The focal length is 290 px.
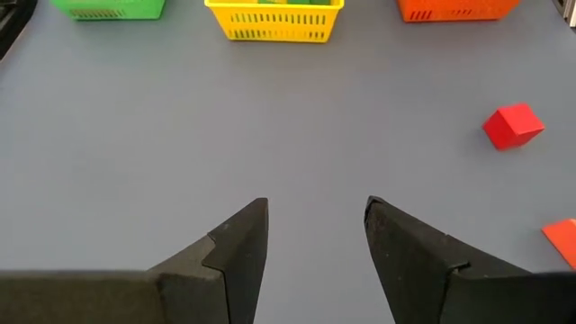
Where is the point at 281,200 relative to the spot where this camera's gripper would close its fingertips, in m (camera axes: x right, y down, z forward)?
(-0.018, 0.013, 0.157)

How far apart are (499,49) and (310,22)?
230 millimetres

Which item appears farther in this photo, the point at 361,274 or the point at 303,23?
the point at 303,23

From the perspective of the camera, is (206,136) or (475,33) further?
(475,33)

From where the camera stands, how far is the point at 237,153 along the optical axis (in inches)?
11.48

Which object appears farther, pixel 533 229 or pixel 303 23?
pixel 303 23

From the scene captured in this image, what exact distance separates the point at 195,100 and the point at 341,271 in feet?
0.768

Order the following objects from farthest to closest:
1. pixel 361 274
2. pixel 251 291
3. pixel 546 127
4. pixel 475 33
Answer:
1. pixel 475 33
2. pixel 546 127
3. pixel 361 274
4. pixel 251 291

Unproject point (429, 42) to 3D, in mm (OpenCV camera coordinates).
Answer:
(170, -149, 353)

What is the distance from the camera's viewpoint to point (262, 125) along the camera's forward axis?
306 mm

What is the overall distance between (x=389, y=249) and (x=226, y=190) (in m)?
0.207

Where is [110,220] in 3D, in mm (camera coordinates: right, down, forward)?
(-164, 51, 264)

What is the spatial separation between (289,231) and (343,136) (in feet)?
0.365

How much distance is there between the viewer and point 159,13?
1.281ft

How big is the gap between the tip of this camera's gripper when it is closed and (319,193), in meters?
0.160

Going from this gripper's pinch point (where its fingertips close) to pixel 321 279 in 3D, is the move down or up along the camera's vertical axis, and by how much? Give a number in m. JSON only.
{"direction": "down", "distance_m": 0.073}

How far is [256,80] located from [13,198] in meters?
0.268

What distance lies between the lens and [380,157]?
283mm

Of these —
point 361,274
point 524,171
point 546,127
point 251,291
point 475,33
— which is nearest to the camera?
point 251,291

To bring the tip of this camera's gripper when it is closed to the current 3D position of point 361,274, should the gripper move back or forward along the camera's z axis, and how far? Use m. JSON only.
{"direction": "forward", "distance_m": 0.124}

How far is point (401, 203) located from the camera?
0.260 meters

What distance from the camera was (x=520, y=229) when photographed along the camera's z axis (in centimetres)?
24.5

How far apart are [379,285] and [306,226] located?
0.244ft

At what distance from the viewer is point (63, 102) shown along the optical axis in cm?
33.2

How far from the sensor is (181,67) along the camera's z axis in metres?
0.350

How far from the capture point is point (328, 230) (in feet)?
0.825

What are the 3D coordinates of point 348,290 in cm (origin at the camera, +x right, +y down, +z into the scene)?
(4.6, 9.8, 22.8)
